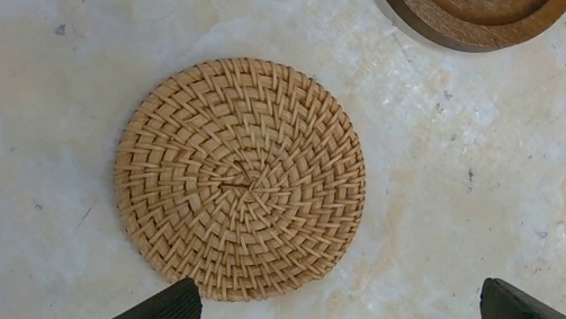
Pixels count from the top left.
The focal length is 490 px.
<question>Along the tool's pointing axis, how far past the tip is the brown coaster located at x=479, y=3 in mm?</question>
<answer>Approx. 125 mm.</answer>
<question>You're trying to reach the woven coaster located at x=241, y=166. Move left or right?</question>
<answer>Left for the woven coaster located at x=241, y=166.</answer>
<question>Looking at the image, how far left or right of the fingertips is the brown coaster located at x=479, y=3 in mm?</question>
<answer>59 mm right, approximately.</answer>
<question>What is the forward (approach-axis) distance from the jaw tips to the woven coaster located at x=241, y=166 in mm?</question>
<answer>Roughly 61 mm.</answer>
